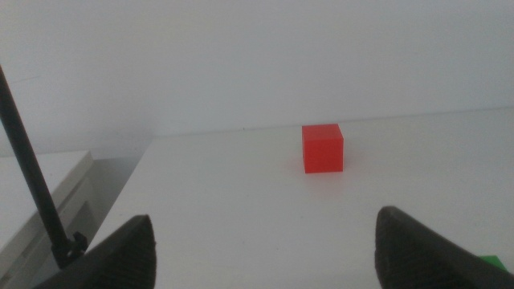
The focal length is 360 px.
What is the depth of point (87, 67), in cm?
63.1
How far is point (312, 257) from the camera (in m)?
0.366
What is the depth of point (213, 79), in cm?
63.9
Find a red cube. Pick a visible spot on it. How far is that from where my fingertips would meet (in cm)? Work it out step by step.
Where the fingertips would meet: pixel (268, 239), depth ≈ 11.9 cm
Red cube: pixel (322, 136), depth ≈ 50.5 cm
Forward = object depth - fingertip depth = 50.5 - 11.9 = 38.6 cm
Right of the fingertips ≈ 8.7 cm
Down from the fingertips ≈ -4.2 cm
Straight-line distance = √(forward² + right² + down²) = √(38.6² + 8.7² + (-4.2)²) = 39.8 cm
